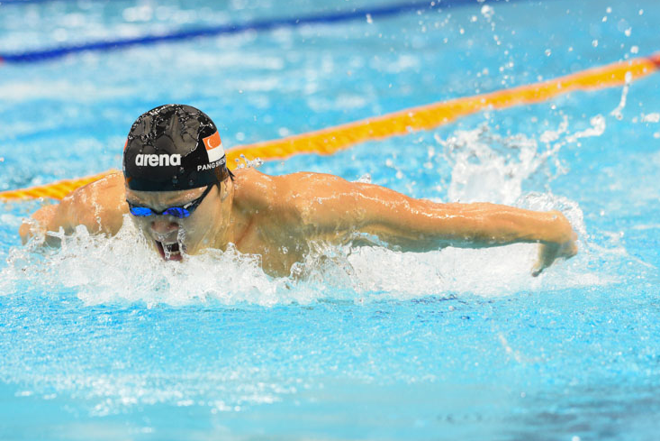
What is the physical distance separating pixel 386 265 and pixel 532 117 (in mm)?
5043

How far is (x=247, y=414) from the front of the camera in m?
3.75

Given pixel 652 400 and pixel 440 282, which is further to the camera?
pixel 440 282

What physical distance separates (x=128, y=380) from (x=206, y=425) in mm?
471

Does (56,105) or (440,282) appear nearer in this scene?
(440,282)

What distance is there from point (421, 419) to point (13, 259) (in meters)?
2.28

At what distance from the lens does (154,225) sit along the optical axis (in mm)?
4356

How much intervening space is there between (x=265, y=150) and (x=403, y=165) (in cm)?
95

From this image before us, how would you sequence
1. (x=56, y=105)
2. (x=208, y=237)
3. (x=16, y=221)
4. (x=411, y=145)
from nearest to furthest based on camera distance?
1. (x=208, y=237)
2. (x=16, y=221)
3. (x=411, y=145)
4. (x=56, y=105)

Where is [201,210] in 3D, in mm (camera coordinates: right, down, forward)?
(-366, -28, 4422)

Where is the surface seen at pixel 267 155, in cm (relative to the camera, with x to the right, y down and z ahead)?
(-37, -38, 916)

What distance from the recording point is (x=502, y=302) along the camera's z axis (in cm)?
499

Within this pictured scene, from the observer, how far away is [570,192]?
7.79 m

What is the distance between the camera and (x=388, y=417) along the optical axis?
3.70m

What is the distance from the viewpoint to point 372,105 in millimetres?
11039

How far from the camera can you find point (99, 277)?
530 centimetres

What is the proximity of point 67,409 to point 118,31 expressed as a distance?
13.5 meters

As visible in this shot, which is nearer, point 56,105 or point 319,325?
point 319,325

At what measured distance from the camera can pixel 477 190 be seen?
7543mm

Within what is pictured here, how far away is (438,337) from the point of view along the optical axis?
14.7ft

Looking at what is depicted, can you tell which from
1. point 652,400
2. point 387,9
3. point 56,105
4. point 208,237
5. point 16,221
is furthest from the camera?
point 387,9

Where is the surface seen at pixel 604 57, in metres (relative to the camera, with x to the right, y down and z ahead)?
(2.26, -1.34, 12.80)

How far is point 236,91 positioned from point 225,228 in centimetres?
749
